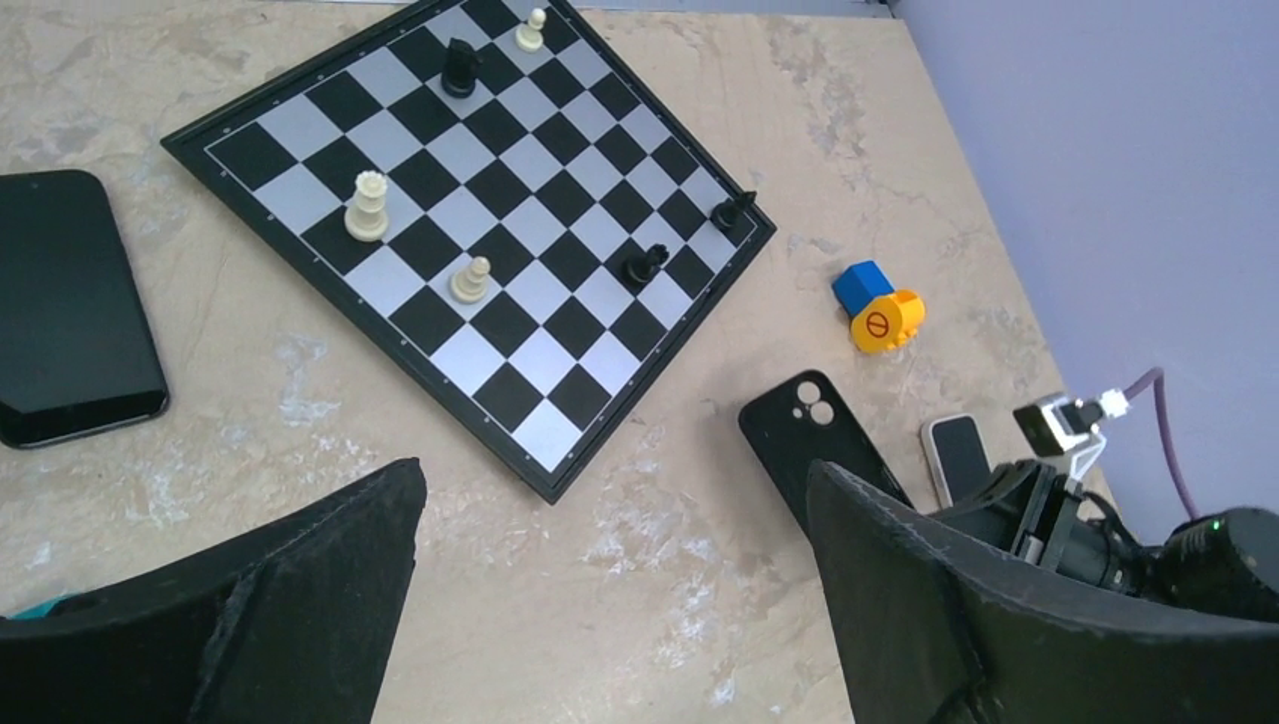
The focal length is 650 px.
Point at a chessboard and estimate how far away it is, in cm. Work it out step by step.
Location: (548, 172)
Edges: (335, 47), (670, 360)
Size in pixels = √((670 − 335)² + (360 − 47)²) = 458 px
Actual size ≈ 31.4 cm
Depth = focal length × actual size ÷ size in pixels = 650 × 31.4 ÷ 458 = 44.6 cm
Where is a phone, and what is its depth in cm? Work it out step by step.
Location: (82, 376)
Edges: (84, 172), (84, 435)
Size in pixels = 435 − 172 = 263 px
Actual size ≈ 14.8 cm
Depth = focal length × actual size ÷ size in pixels = 650 × 14.8 ÷ 263 = 36.6 cm
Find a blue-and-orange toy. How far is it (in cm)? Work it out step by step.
Location: (886, 309)
Edges: (864, 262), (897, 346)
Size in pixels = √((897 − 864)² + (346 − 262)²) = 90 px
Actual size ≈ 8.4 cm
Depth = focal length × actual size ÷ size in pixels = 650 × 8.4 ÷ 90 = 60.7 cm
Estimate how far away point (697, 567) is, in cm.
47.6
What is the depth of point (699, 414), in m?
0.512
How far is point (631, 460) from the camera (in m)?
0.475
